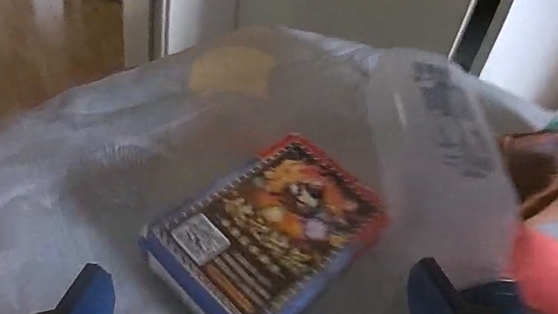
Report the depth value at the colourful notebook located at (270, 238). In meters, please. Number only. 0.171
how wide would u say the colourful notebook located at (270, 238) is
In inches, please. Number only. 2.4
